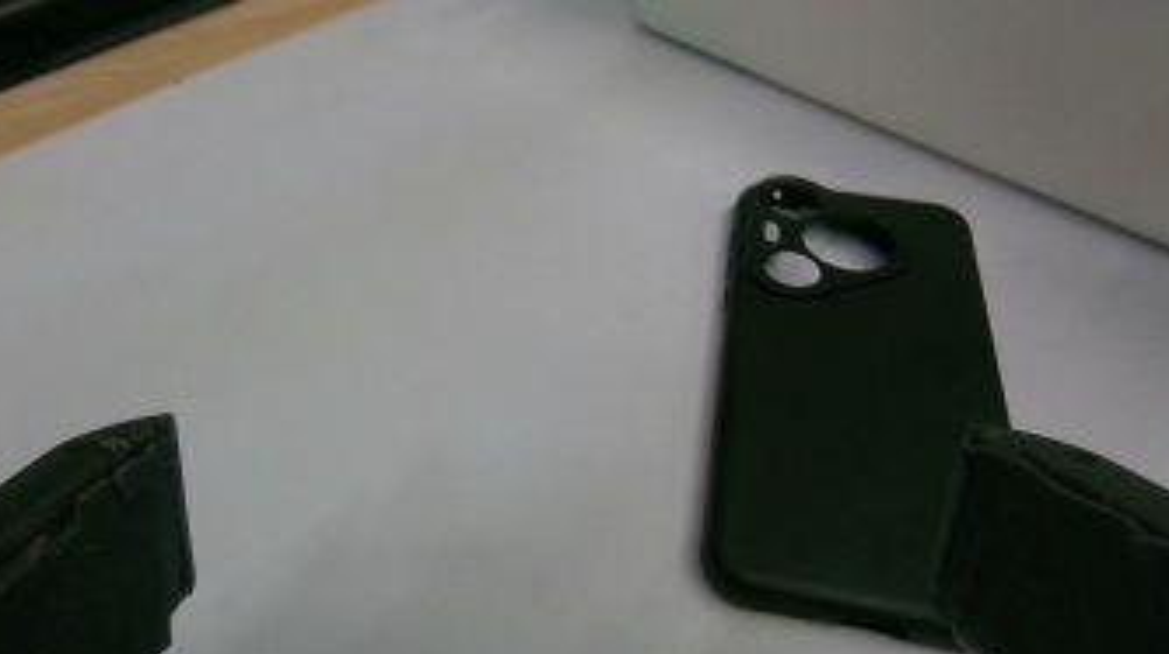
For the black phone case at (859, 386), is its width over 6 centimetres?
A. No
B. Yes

B.

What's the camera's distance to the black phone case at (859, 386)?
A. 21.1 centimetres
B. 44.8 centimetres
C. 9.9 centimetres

A.

